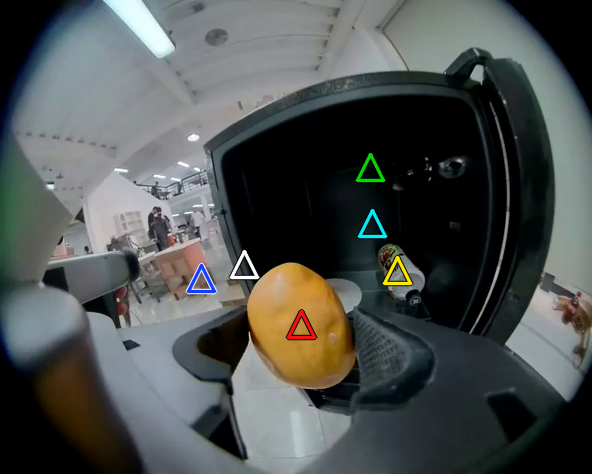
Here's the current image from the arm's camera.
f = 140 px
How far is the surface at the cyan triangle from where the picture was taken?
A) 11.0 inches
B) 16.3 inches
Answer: B
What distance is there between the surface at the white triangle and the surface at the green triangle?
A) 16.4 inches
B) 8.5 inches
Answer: A
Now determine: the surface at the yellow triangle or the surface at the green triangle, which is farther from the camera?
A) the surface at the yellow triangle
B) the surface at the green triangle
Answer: B
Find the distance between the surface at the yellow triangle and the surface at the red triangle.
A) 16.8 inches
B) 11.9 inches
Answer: B
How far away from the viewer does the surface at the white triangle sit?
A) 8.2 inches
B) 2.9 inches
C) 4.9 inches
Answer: A
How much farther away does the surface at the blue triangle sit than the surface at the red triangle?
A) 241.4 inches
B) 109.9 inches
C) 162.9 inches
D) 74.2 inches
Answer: D
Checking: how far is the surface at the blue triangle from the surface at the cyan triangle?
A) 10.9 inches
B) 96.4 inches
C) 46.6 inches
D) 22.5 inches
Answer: B
